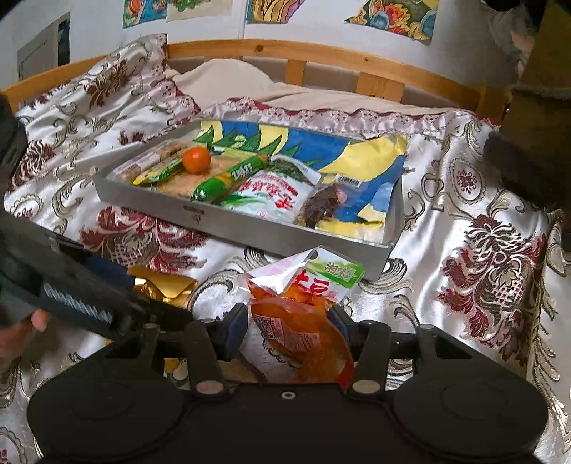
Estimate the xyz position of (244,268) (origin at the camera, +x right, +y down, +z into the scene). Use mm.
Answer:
(-39, 19, 230)

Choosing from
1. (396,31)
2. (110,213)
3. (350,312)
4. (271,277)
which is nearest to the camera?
(271,277)

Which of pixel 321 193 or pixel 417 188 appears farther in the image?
pixel 417 188

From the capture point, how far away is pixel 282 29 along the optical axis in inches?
22.82

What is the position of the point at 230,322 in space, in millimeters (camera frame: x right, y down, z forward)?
(-24, 32, 107)

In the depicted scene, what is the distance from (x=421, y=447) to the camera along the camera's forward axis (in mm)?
35

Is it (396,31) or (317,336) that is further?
(396,31)

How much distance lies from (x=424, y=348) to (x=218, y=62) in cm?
76.7

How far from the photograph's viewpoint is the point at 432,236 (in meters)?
0.266

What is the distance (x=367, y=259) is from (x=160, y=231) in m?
0.208

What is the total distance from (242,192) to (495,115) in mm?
670

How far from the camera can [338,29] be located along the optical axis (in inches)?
21.36

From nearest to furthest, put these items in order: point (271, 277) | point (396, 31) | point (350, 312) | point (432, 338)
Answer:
point (432, 338)
point (271, 277)
point (350, 312)
point (396, 31)

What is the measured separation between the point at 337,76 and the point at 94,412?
2.471 ft

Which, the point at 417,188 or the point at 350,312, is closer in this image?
the point at 350,312

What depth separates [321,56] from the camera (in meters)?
0.562

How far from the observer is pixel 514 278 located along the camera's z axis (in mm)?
185

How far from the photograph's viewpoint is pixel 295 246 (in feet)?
0.698

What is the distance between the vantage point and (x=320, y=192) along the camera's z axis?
0.947 feet

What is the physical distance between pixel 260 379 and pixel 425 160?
39.9cm

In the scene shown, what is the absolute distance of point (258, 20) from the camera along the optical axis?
57.2 centimetres

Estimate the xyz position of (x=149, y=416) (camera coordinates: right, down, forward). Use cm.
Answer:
(-2.9, 3.5, 4.1)

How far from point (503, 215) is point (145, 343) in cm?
38.0
